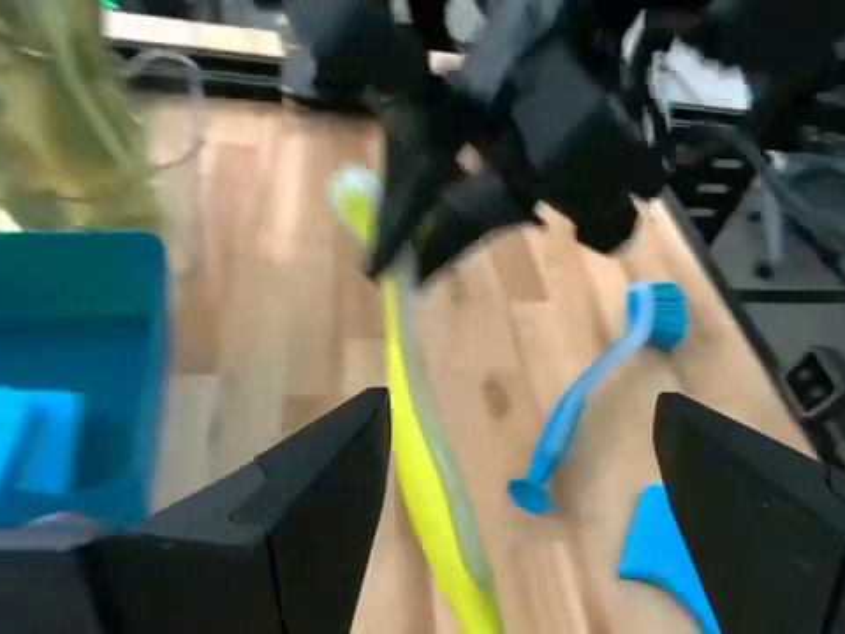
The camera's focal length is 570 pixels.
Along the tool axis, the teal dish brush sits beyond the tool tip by 0.360 m.
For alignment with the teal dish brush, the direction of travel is right.
